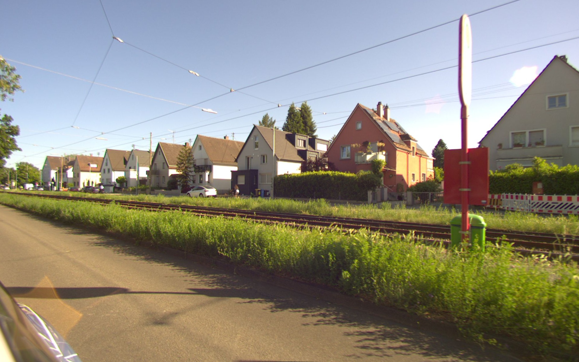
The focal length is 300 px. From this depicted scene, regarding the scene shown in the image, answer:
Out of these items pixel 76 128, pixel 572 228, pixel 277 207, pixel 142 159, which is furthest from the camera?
pixel 142 159

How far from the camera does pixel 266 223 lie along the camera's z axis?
1178cm

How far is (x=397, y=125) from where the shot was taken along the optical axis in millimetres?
39429

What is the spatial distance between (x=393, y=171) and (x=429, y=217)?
62.0 ft

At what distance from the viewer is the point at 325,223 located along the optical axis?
13028 millimetres

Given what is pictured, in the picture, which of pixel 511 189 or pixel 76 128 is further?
pixel 76 128

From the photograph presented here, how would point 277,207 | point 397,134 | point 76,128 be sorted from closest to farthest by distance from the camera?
point 277,207 < point 76,128 < point 397,134

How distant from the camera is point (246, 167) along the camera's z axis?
4516 cm

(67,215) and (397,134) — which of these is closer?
(67,215)

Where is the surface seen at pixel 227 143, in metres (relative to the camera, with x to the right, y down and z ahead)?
(-10.98, -6.87, 57.50)

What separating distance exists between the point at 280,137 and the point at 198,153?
54.5ft

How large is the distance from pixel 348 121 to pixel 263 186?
1520 centimetres

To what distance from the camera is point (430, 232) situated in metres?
9.26

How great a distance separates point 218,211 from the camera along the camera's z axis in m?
19.0

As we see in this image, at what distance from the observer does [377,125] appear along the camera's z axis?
3137cm

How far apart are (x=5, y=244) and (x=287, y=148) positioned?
3794 centimetres

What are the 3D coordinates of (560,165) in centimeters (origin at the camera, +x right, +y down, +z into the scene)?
(1937, -100, 2119)

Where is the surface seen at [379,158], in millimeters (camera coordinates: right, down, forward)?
(9185, -2012, 29216)

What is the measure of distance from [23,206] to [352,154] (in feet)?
93.0

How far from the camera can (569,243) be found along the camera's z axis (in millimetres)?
3378

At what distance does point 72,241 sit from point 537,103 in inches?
1185

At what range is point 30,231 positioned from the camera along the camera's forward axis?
390 inches

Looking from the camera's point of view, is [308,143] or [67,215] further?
[308,143]
